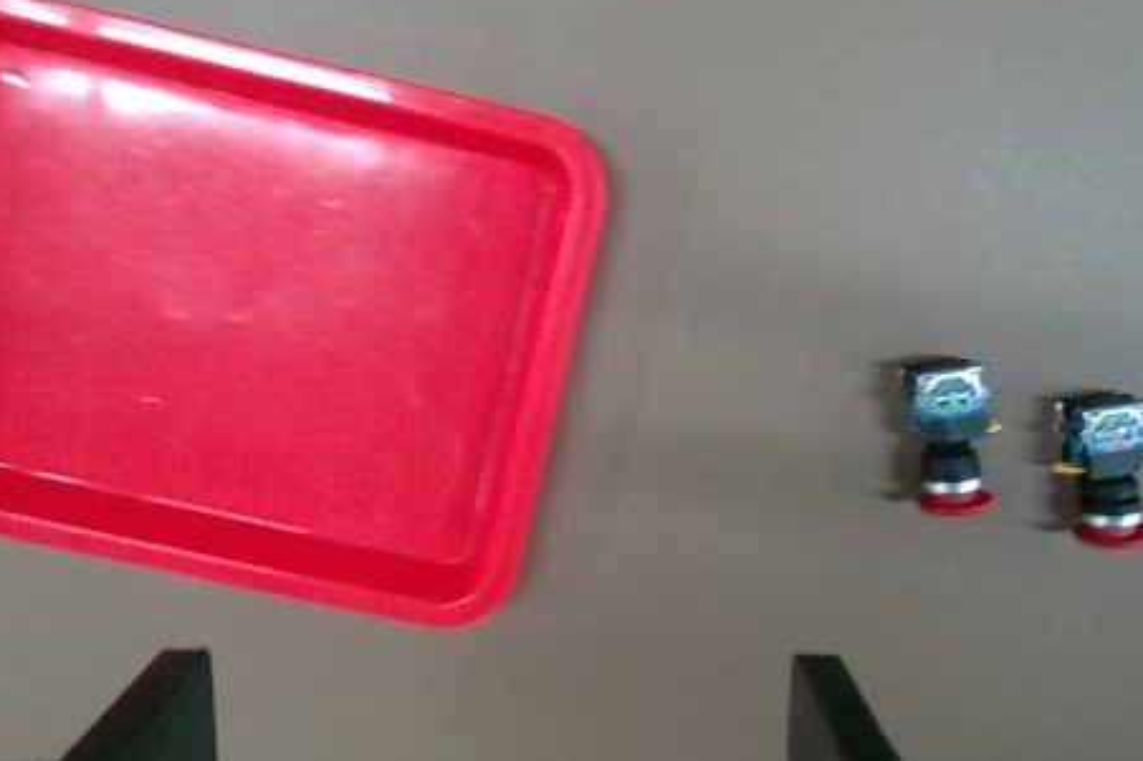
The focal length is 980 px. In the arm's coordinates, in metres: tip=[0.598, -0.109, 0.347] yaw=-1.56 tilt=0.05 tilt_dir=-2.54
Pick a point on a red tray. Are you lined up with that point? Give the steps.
Red tray: pixel (228, 307)
Where the gripper would land: (524, 381)
Offset right in the image ≈ -0.151 m
Offset up in the image ≈ 0.039 m
Image right, in the arm's axes = (cos(yaw), sin(yaw)) = (cos(-1.56), sin(-1.56)) = (0.011, -1.000)
Image up, in the arm's axes = (-sin(yaw), cos(yaw)) = (1.000, 0.011)
Move = offset right × image right + offset up × image up = -0.151 × (0.011, -1.000) + 0.039 × (1.000, 0.011) = (0.037, 0.151) m
New position = tip + move = (0.598, -0.109) + (0.037, 0.151) = (0.635, 0.042) m
Length of the move = √(0.037² + 0.151²) = 0.155 m
Lined up (within 0.02 m)? 0.155 ≥ 0.02, so no
